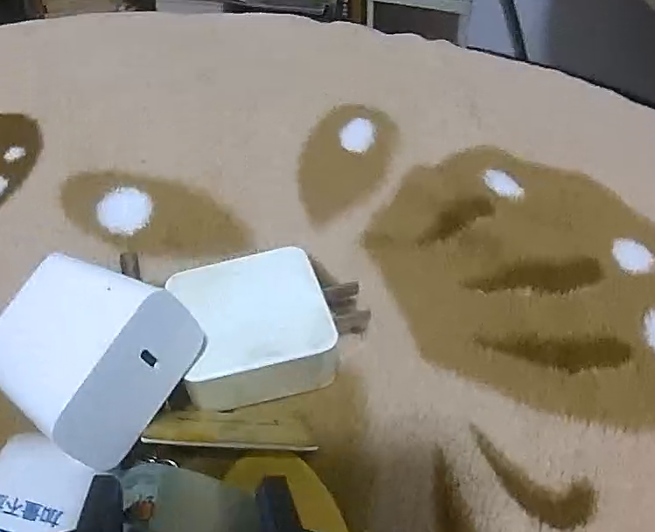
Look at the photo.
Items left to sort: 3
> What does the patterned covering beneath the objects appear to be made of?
It appears to be made of a soft, fuzzy fabric.
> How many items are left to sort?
There are 3 items left to sort.
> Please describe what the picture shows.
The picture shows two white power adapters and several other partly visible items resting on a beige fabric with brown and white patterns, with dark gripper tips at the bottom edge.
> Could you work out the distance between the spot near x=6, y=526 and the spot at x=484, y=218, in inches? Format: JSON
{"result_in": 8.4}
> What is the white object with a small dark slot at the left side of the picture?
It appears to be a white power adapter with a small port on its face.
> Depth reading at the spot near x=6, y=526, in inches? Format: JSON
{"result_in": 4.3}
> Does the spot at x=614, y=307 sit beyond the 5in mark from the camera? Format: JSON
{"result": true}
